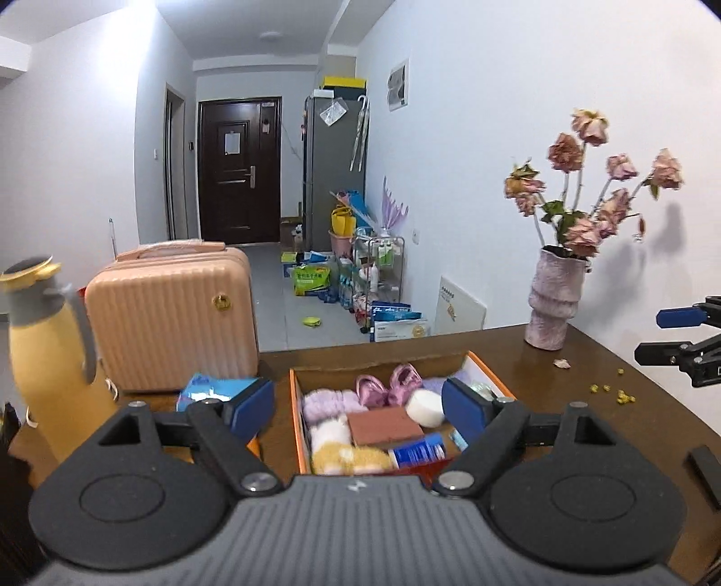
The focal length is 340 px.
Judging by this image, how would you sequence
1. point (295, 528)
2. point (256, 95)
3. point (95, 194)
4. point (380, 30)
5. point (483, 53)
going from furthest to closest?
point (256, 95) → point (380, 30) → point (95, 194) → point (483, 53) → point (295, 528)

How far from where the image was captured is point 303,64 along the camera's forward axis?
144.45 inches

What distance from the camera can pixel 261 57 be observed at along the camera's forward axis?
347.5 centimetres

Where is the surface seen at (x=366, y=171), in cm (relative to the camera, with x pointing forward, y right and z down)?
(299.8, 5.8, -120.9)

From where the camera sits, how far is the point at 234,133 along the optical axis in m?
4.023

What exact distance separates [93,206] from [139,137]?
0.665 metres

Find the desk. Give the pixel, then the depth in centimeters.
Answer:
(586, 377), 63.2 centimeters

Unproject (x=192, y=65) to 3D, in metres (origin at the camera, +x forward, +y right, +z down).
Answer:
(3.211, -2.198, -3.084)

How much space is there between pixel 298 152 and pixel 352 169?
5.986ft

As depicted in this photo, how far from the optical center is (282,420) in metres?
0.523

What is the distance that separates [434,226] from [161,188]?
267.2 cm

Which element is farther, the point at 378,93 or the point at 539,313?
the point at 378,93

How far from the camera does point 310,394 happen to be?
55.6cm

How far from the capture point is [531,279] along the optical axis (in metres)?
1.098

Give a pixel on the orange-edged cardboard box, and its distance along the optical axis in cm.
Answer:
(295, 406), 45.6 cm

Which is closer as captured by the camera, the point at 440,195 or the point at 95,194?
the point at 440,195

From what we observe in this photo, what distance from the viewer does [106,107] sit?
1.753 metres

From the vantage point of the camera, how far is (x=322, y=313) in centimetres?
268.0

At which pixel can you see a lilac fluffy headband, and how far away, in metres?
(325, 404), 0.504 metres

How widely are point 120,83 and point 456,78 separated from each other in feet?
8.078

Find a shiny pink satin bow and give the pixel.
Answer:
[405,388]
